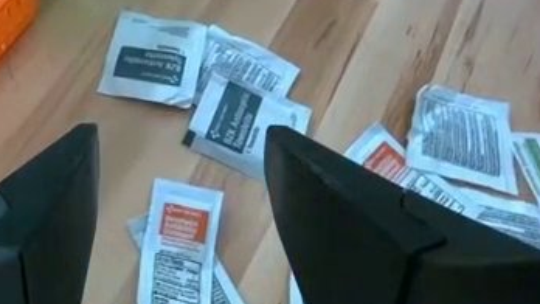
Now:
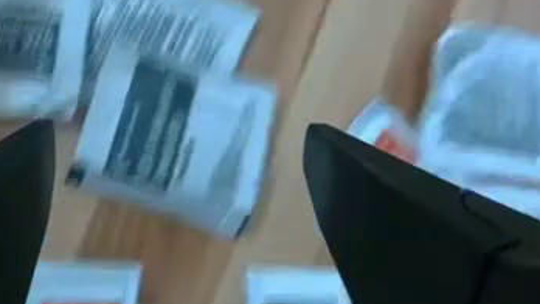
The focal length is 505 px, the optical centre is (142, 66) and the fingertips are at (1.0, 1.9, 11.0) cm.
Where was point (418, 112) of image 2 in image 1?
[406, 135]
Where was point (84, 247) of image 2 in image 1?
[192, 178]
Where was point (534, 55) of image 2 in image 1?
[489, 111]
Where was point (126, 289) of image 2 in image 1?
[214, 204]
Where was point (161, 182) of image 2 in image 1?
[238, 147]
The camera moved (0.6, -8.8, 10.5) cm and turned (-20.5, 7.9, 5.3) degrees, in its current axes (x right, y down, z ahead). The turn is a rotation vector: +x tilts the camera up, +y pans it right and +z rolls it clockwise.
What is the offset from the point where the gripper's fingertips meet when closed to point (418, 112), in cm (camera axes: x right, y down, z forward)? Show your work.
In image 1: (406, 135)
Lens distortion: small
Corrected for the turn = (406, 135) rotated by (20.5, -7.9, -5.3) degrees = (324, -68)
Parallax in y = -68 − 112 = -180 px
Pixels from centre = -68 − 66 = -134 px
Depth = (focal length × move down − pixels from centre × move ahead) / parallax = (505 × (-8.8) − (-134) × 10.5) / (-180) = (-4444 − (-1407)) / (-180) = -3037 / (-180) = 16.9 cm
Right of the camera = (x − centre x) × depth / focal length = (418 − 142) × 16.9 / 505 = 9.2 cm
Down from the camera = (y − centre y) × depth / focal length = (112 − 66) × 16.9 / 505 = 1.5 cm
Offset = (right, down, depth) − fingertips = (9.2, 1.5, 16.9) − (1.0, 1.9, 11.0) = (8.2, -0.4, 5.9) cm
Between the fingers? no
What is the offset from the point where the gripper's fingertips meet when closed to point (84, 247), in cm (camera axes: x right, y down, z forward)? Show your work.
In image 1: (192, 178)
Lens distortion: small
Corrected for the turn = (192, 178) rotated by (20.5, -7.9, -5.3) degrees = (123, -7)
Parallax in y = -7 − 247 = -254 px
Pixels from centre = -7 − 66 = -73 px
Depth = (focal length × move down − pixels from centre × move ahead) / parallax = (505 × (-8.8) − (-73) × 10.5) / (-254) = (-4444 − (-766.5)) / (-254) = -3677.5 / (-254) = 14.5 cm
Right of the camera = (x − centre x) × depth / focal length = (84 − 142) × 14.5 / 505 = -1.7 cm
Down from the camera = (y − centre y) × depth / focal length = (247 − 66) × 14.5 / 505 = 5.2 cm
Offset = (right, down, depth) − fingertips = (-1.7, 5.2, 14.5) − (1.0, 1.9, 11.0) = (-2.7, 3.3, 3.5) cm
Between the fingers? no
